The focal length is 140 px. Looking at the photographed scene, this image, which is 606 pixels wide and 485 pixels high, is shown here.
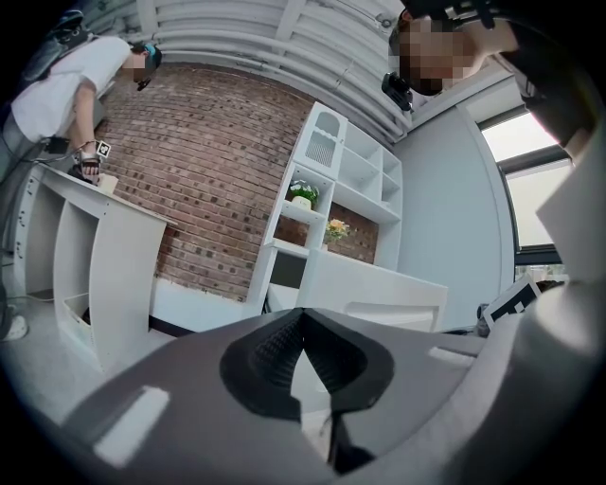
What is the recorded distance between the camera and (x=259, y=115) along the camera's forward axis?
100.4 cm

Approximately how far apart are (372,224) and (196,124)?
1.834 metres

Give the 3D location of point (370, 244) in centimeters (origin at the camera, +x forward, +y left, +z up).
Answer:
(134.7, -65.8, -4.9)

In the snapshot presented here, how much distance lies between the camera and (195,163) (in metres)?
0.808

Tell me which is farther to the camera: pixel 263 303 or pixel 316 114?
pixel 316 114

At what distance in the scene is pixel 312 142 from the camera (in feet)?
2.644

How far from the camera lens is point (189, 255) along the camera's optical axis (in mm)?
781

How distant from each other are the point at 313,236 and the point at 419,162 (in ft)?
5.364

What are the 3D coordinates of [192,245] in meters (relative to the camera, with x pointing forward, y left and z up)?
(0.792, 0.727, -0.038)

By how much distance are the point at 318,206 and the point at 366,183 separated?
1.935 ft

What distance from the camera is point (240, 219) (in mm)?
923

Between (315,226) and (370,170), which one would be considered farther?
(370,170)

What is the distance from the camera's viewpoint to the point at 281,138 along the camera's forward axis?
3.512 feet

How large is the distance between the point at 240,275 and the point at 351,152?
1.187 meters

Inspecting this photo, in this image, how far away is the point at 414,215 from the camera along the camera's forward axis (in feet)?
4.177

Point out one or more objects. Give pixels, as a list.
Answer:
- person (65, 84)

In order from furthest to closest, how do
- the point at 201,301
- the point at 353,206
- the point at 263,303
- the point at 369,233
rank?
the point at 369,233 → the point at 353,206 → the point at 201,301 → the point at 263,303

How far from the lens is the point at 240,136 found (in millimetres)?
939
